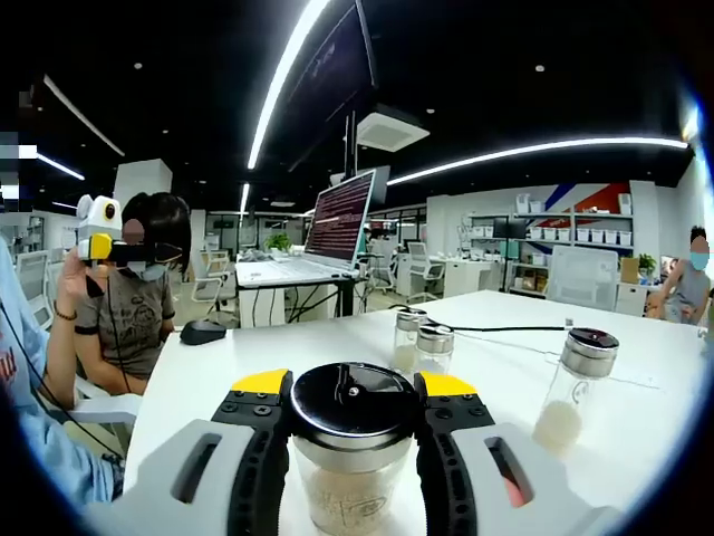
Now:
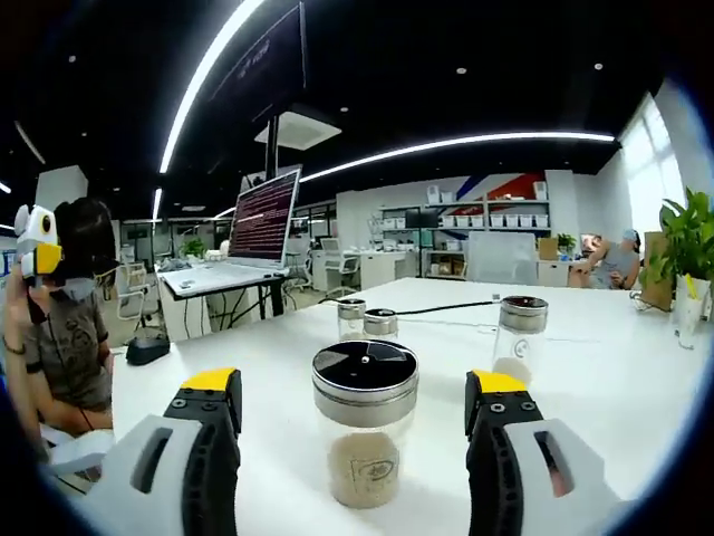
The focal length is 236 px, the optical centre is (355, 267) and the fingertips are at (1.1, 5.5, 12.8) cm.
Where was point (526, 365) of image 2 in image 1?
[579, 413]
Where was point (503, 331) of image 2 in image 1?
[563, 370]
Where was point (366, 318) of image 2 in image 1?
[419, 333]
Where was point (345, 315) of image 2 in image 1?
[403, 326]
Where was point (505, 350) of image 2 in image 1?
[562, 391]
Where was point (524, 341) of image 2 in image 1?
[585, 383]
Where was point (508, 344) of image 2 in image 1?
[566, 385]
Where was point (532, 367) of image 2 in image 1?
[586, 417]
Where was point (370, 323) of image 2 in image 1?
[423, 339]
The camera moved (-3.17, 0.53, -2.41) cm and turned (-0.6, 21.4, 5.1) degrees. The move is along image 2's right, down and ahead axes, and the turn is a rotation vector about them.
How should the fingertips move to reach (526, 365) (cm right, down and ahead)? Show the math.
In image 1: (579, 413)
Lens distortion: too large to triangulate
Depth ≈ 17.7 cm
Right of the camera ≈ 17.4 cm
Down from the camera ≈ 10.1 cm
Offset = (right, down, depth) - fingertips = (17.4, 10.1, 17.7) - (1.1, 5.5, 12.8) = (16.3, 4.6, 4.9) cm
Would the fingertips close on that exact spot? no
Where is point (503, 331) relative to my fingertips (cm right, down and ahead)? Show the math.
In image 1: (563, 370)
Lens distortion: too large to triangulate
Depth ≈ 19.4 cm
Right of the camera ≈ 14.8 cm
Down from the camera ≈ 6.4 cm
Offset = (right, down, depth) - fingertips = (14.8, 6.4, 19.4) - (1.1, 5.5, 12.8) = (13.7, 0.9, 6.6) cm
Would the fingertips close on that exact spot? no
